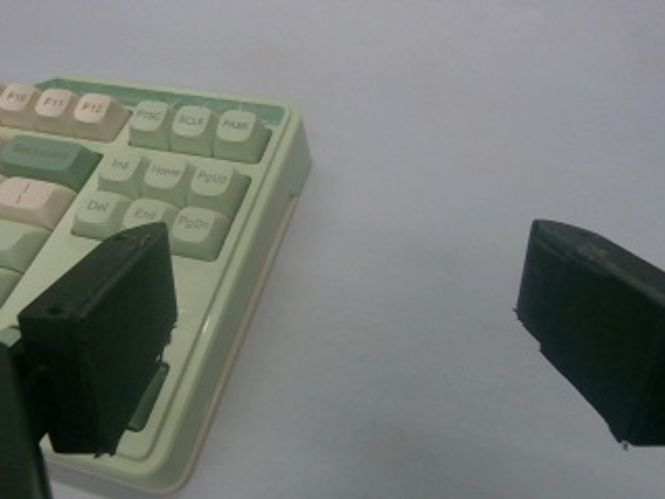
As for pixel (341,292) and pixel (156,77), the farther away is pixel (156,77).
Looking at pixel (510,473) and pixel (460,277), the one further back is pixel (460,277).
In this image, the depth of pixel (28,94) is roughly nineteen centimetres.
